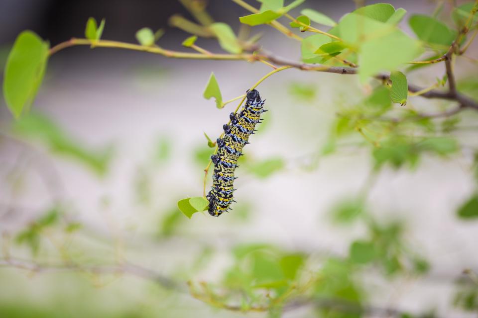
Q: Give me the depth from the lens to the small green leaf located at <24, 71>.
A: 33.0 cm
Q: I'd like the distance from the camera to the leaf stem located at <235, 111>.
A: 30.9 cm
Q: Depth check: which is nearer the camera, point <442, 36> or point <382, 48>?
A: point <382, 48>
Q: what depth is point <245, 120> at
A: 33.4 cm
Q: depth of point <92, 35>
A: 33.3 cm
